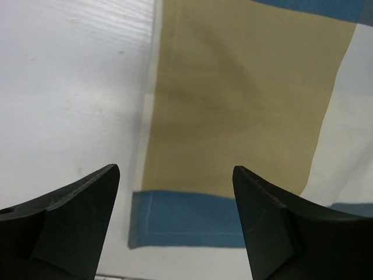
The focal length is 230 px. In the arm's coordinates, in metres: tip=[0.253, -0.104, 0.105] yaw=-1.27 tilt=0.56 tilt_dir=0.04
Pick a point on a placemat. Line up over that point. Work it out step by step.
Placemat: at (233, 105)
Spot straight below the gripper: (165, 131)
Gap right in the picture: about 0.070 m
Gap up in the picture: about 0.025 m
Picture right, in the arm's axes = (cos(yaw), sin(yaw)) = (cos(-1.27), sin(-1.27)) = (0.296, -0.955)
Picture up, in the arm's axes = (-sin(yaw), cos(yaw)) = (0.955, 0.296)
Move = gap right * picture right + gap up * picture up = 0.070 * (0.296, -0.955) + 0.025 * (0.955, 0.296) = (0.045, -0.059) m
Goal = tip + move = (0.253, -0.104) + (0.045, -0.059) = (0.298, -0.163) m
Distance to move = sqrt(0.045^2 + (-0.059)^2) = 0.074 m
Lined up to begin with (within 0.02 m)? 0.074 >= 0.02, so no
